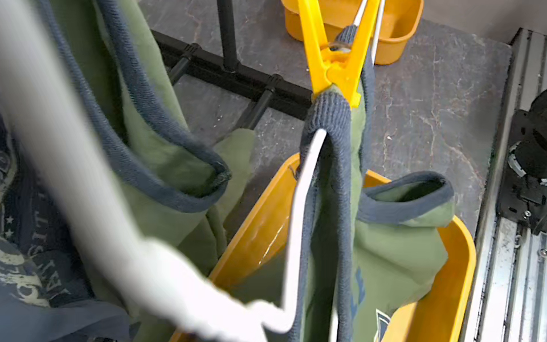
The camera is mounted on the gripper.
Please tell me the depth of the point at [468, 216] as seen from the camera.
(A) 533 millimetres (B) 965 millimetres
A
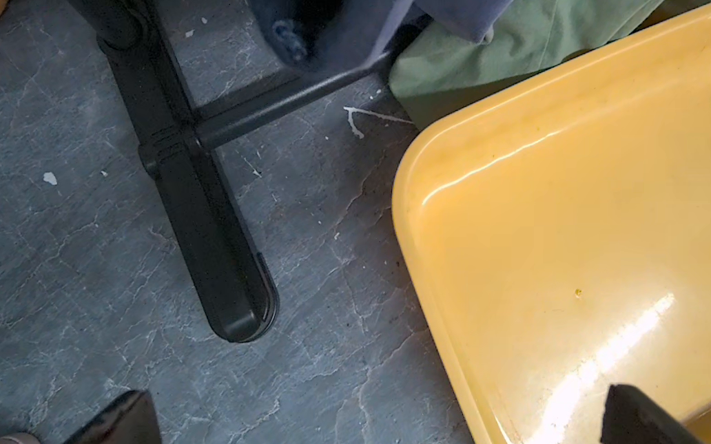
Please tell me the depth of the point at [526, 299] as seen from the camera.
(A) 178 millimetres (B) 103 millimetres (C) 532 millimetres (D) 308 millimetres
D
